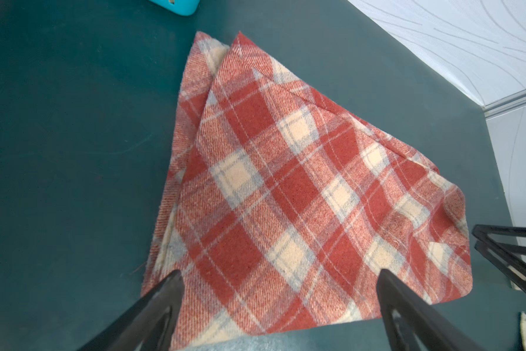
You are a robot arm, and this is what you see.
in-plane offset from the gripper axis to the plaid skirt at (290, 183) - Right 0.015 m, down 0.023 m.
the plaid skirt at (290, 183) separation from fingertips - 0.134 m.
